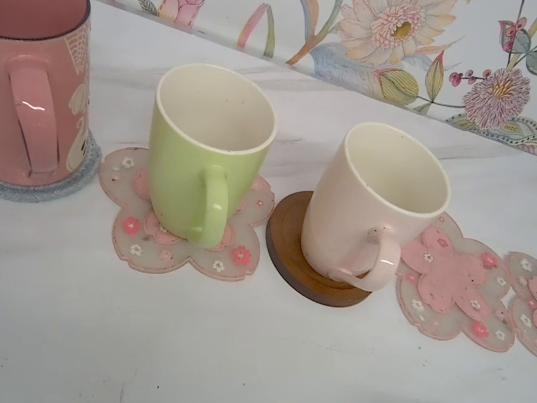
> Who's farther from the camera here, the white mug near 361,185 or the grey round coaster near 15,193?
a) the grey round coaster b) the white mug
a) the grey round coaster
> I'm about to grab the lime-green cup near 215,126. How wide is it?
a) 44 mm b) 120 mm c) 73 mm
c) 73 mm
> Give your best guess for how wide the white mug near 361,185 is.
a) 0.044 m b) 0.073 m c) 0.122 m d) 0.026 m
b) 0.073 m
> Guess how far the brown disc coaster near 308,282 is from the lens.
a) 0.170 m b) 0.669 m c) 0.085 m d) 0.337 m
d) 0.337 m
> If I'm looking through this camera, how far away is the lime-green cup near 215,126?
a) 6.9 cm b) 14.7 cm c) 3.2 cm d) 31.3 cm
d) 31.3 cm
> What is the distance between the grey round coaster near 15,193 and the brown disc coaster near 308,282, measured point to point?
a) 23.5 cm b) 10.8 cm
a) 23.5 cm
